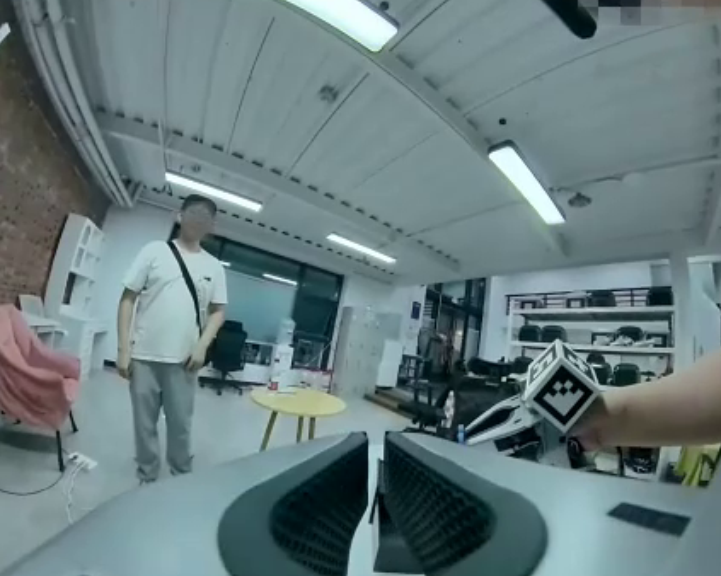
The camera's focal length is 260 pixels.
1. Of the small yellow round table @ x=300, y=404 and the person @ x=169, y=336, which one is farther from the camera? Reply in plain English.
My answer is the small yellow round table.
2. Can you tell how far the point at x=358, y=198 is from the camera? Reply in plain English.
Estimated at 324 centimeters.
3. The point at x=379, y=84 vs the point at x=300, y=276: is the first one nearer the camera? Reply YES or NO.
YES
